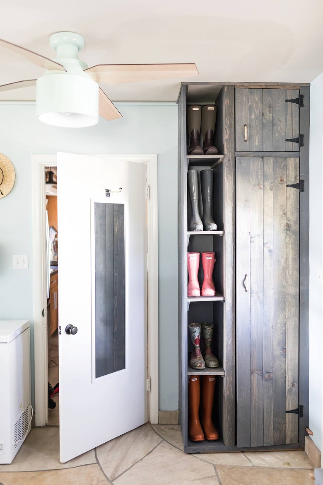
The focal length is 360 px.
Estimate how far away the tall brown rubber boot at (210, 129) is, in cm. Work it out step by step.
Edge pixels: (208, 105), (210, 154)
Physical size ~ 35.1 cm
Apparent size = sqrt((210 - 208)**2 + (154 - 105)**2) = 49 px
Distance from the camera = focal length * physical size / apparent size = 360 * 35.1 / 49 = 257.9 cm
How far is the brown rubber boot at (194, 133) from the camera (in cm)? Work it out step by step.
Edge pixels: (194, 105), (195, 155)
Physical size ~ 34.6 cm
Apparent size = sqrt((195 - 194)**2 + (155 - 105)**2) = 50 px
Distance from the camera = focal length * physical size / apparent size = 360 * 34.6 / 50 = 249.1 cm
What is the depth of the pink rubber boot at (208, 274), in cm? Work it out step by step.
Edge pixels: (208, 251), (208, 296)
Physical size ~ 31.8 cm
Apparent size = 296 - 251 = 45 px
Distance from the camera = focal length * physical size / apparent size = 360 * 31.8 / 45 = 254.4 cm
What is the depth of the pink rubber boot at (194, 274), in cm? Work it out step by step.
Edge pixels: (193, 252), (194, 297)
Physical size ~ 31.1 cm
Apparent size = sqrt((194 - 193)**2 + (297 - 252)**2) = 45 px
Distance from the camera = focal length * physical size / apparent size = 360 * 31.1 / 45 = 248.8 cm
